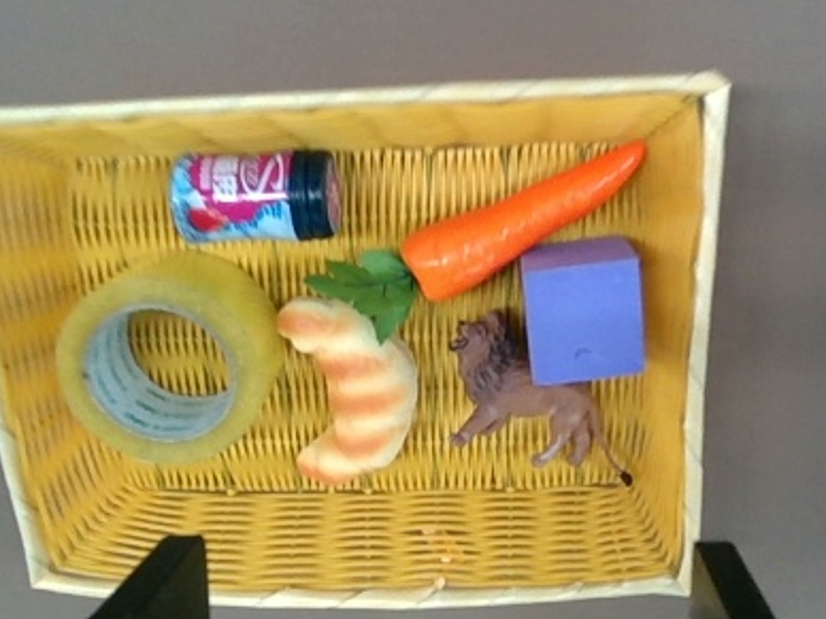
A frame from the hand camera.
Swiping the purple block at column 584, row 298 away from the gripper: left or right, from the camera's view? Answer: right
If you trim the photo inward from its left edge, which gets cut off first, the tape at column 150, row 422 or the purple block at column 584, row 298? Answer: the tape
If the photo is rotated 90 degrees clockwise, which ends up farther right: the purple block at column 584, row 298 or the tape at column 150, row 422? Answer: the purple block
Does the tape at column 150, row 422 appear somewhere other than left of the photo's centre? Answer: no
